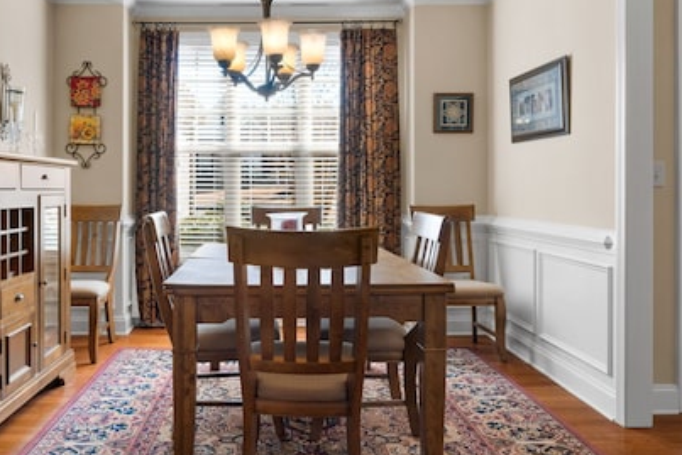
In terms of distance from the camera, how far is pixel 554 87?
12.2ft

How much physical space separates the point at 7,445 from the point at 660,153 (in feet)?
11.1

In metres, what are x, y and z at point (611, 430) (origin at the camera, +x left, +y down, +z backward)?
(-1.28, 0.96, -3.05)

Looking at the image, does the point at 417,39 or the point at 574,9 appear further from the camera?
the point at 417,39

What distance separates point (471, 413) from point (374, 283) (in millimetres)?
1297

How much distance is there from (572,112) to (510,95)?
0.94 meters

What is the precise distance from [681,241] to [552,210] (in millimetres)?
807

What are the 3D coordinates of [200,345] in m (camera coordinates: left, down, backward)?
(0.61, 0.51, -2.54)

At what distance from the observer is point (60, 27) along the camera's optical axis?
14.8ft

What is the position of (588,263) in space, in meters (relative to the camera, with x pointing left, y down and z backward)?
(-1.33, 0.19, -3.40)

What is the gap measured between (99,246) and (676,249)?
3.76 metres

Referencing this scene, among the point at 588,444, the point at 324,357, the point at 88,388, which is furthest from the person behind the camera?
the point at 88,388

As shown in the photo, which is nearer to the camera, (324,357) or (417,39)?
(324,357)

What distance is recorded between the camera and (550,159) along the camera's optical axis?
12.6 feet

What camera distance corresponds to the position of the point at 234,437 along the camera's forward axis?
2774 mm

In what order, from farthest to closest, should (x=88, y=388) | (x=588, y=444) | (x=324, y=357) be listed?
(x=88, y=388), (x=588, y=444), (x=324, y=357)

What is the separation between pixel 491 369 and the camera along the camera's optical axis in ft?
13.0

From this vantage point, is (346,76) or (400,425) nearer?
(400,425)

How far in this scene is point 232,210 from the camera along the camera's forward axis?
16.8 feet

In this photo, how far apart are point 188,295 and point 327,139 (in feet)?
10.6

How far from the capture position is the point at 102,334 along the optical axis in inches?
180

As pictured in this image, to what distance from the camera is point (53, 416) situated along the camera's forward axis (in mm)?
2920

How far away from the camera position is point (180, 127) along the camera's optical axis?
5.04 metres
